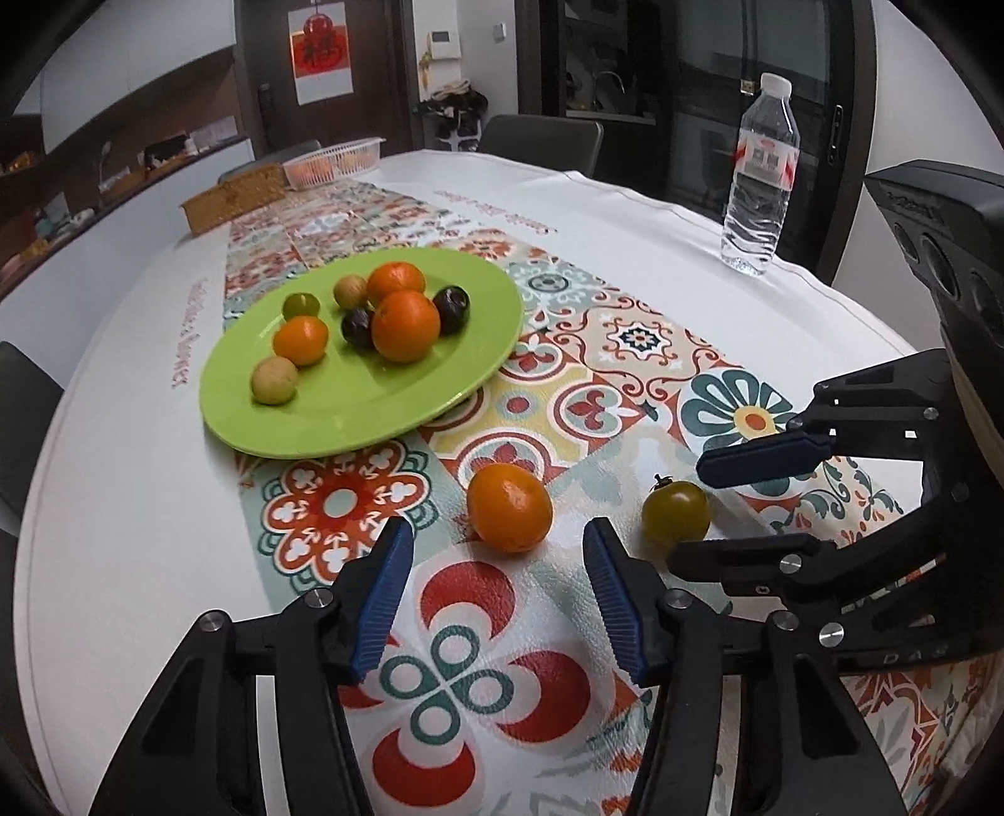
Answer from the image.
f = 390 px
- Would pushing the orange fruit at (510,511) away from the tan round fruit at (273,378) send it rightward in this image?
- yes
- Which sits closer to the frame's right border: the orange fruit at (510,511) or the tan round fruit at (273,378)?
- the orange fruit
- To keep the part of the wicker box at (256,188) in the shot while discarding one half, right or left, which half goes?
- right
